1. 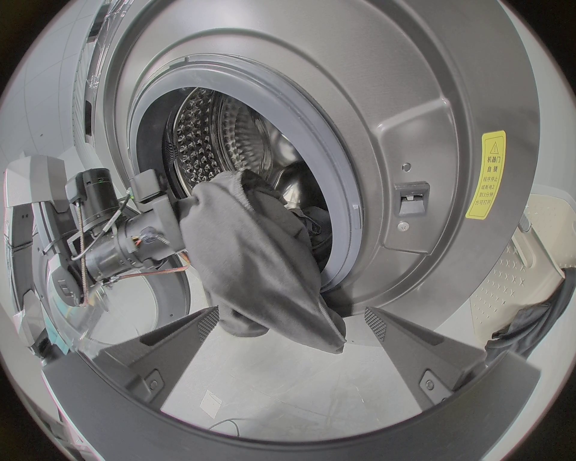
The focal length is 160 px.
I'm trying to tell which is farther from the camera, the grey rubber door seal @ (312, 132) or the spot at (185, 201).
The spot at (185, 201).

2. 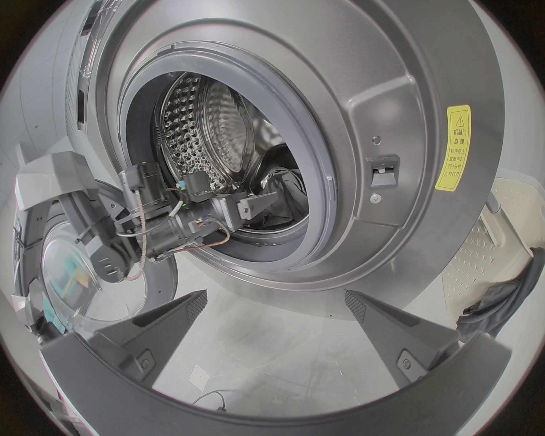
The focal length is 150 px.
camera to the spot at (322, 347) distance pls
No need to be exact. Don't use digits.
Thirty-three centimetres.

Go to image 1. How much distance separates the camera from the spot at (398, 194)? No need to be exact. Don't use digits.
Eight centimetres.

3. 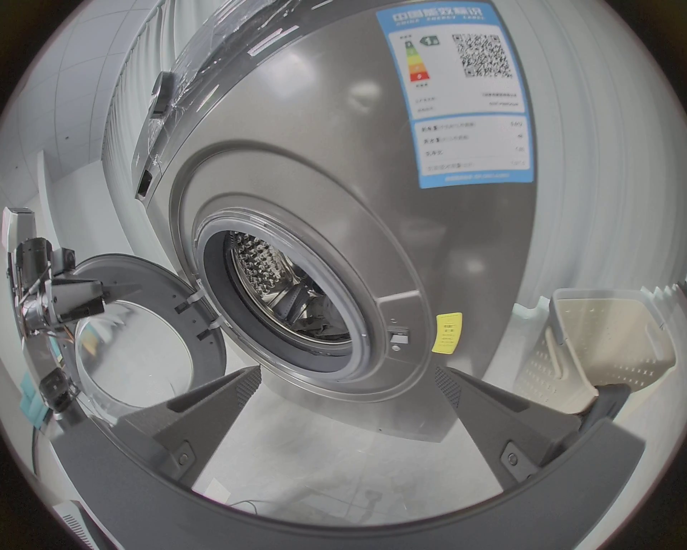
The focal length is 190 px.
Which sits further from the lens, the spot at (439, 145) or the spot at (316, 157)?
The spot at (316, 157).

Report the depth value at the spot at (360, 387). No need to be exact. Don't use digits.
Twenty-nine centimetres.

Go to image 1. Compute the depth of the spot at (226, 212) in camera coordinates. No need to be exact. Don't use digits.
Twelve centimetres.

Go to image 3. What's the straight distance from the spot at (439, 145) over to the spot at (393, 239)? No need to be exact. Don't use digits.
Six centimetres.

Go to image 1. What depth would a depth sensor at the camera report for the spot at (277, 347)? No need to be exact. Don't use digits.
Forty-five centimetres.

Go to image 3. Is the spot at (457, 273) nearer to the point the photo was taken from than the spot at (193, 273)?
Yep.

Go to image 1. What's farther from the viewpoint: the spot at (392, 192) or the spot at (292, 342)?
The spot at (292, 342).

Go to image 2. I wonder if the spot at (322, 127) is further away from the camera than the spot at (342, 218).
Nope.

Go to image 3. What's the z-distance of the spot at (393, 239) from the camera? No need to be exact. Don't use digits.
Twelve centimetres.

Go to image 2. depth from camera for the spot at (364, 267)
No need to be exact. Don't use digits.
Fifteen centimetres.

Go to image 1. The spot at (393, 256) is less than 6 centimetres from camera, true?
Nope.

